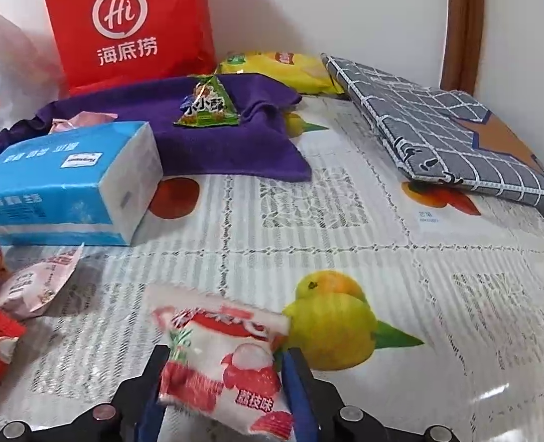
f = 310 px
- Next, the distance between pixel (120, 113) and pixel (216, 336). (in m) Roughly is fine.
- approximately 0.38 m
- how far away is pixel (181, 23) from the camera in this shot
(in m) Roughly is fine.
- approximately 0.34 m
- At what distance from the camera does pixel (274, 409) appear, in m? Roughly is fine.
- approximately 0.08 m
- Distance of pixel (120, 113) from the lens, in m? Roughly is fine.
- approximately 0.37 m
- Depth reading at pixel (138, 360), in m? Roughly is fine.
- approximately 0.12 m
